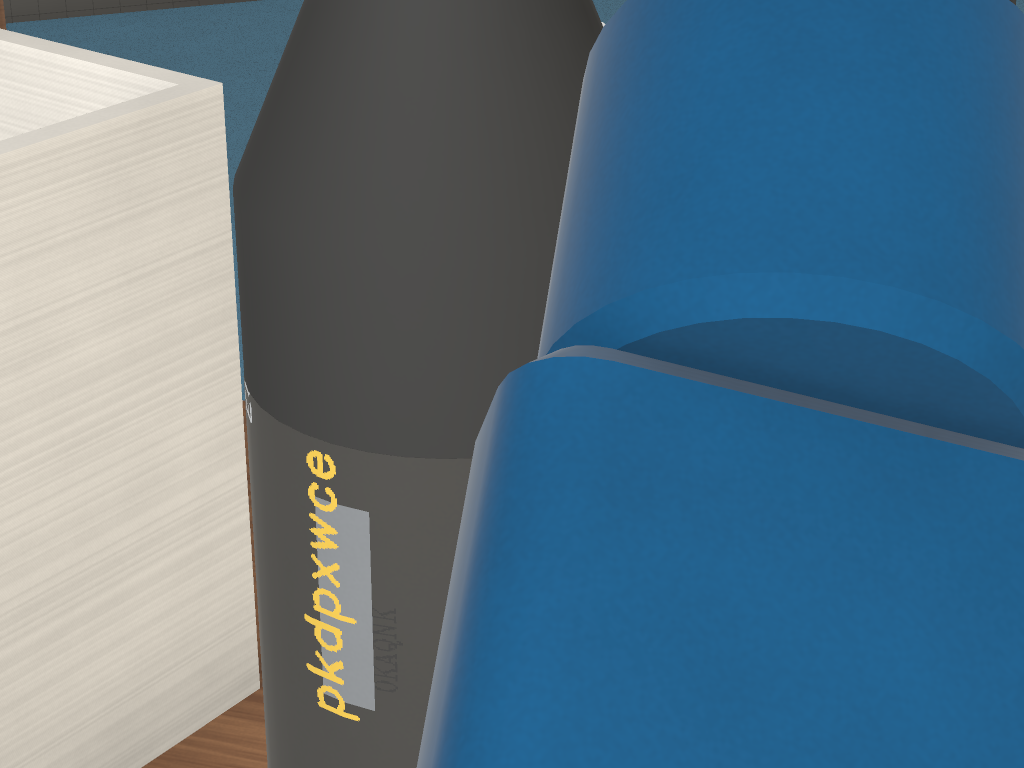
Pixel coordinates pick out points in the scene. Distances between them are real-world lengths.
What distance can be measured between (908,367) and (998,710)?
0.033 m

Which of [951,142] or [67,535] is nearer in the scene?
[951,142]

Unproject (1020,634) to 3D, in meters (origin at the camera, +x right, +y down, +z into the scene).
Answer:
(0.046, 0.023, 0.170)

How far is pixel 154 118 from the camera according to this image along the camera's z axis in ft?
1.384

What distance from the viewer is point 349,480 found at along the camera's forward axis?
12.49 inches

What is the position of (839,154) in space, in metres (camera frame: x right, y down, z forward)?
(0.031, -0.022, 0.179)

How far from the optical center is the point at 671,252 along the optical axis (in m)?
0.178

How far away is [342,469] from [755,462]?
152 millimetres

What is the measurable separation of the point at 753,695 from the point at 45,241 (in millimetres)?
279

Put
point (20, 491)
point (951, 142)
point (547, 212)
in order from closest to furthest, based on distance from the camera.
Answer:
point (951, 142), point (547, 212), point (20, 491)

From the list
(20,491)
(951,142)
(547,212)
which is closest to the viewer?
(951,142)

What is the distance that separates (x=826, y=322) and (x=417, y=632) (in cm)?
16.8

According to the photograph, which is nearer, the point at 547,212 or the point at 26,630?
the point at 547,212

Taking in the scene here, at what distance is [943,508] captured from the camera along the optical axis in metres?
0.175

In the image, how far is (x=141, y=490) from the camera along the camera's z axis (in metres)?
0.451

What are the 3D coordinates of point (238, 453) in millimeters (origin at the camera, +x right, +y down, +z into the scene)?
(-70, 18, 476)

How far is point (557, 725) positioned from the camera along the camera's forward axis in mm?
156

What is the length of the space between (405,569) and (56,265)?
13.4 centimetres

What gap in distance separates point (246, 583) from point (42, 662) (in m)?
0.069

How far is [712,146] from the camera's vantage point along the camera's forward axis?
183 mm

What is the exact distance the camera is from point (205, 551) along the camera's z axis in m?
0.476

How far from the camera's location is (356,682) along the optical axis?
0.335 metres

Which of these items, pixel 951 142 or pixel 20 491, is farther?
pixel 20 491
